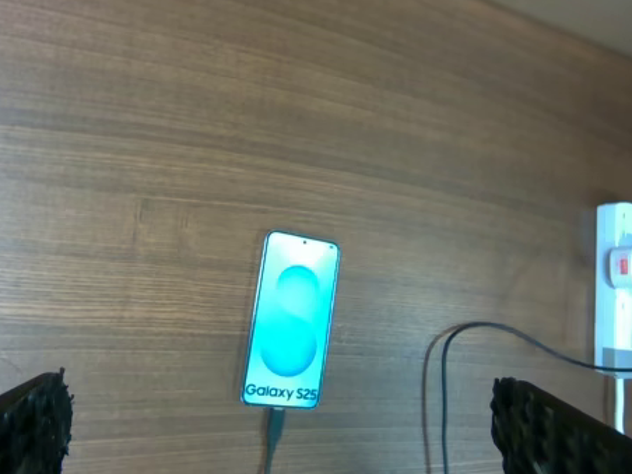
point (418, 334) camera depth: 451 millimeters
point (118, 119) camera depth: 352 millimeters
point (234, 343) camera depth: 374 millimeters
